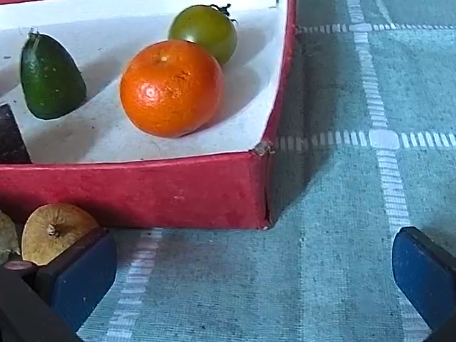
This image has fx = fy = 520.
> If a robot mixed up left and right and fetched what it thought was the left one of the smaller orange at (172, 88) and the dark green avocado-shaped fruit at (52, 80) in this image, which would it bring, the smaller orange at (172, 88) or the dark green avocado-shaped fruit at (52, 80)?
the smaller orange
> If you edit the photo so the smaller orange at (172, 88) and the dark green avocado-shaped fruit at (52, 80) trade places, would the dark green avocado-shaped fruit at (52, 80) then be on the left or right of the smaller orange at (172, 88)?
right
